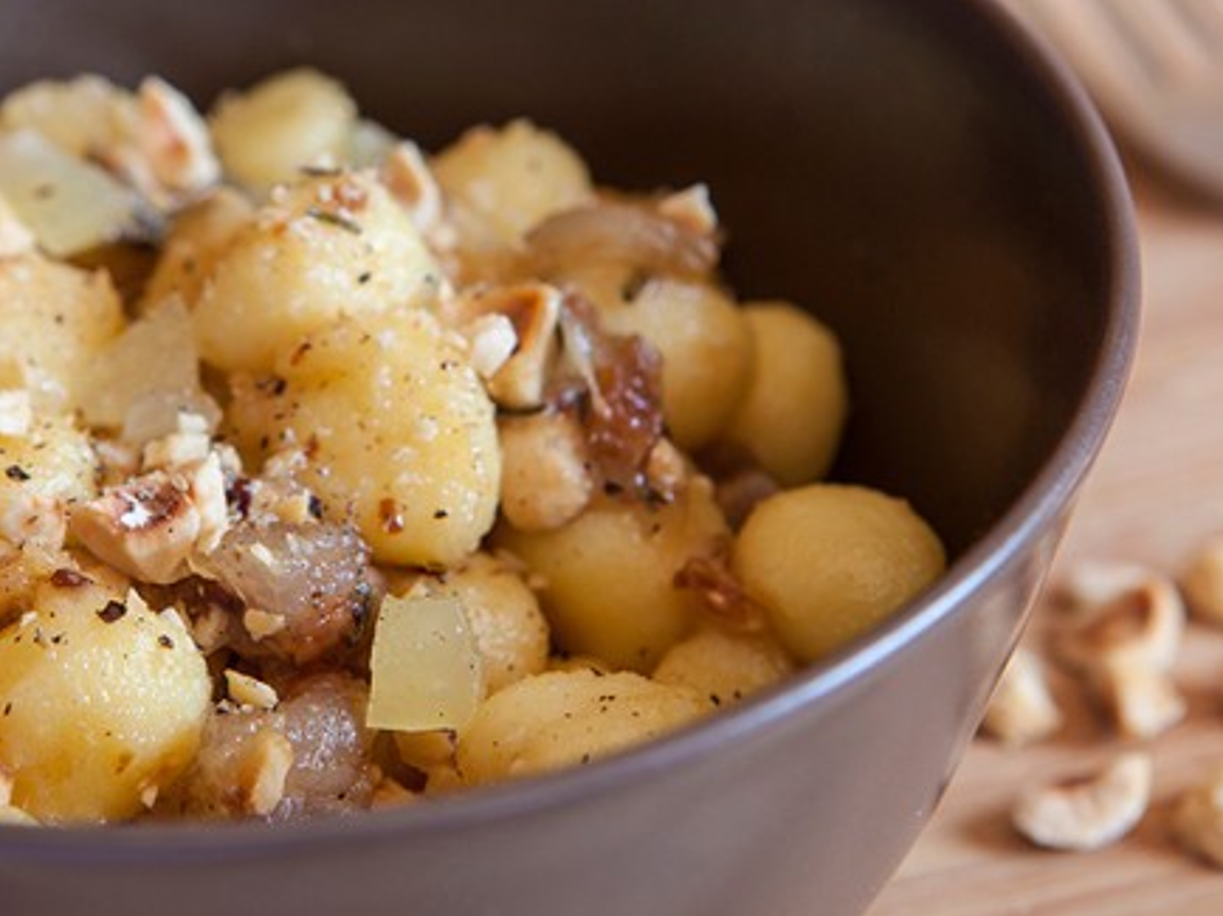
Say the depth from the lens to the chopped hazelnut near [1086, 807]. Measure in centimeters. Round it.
~32 centimeters
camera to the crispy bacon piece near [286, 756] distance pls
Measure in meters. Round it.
~0.28 meters
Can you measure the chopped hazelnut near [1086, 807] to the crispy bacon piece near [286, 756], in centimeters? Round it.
~8 centimeters
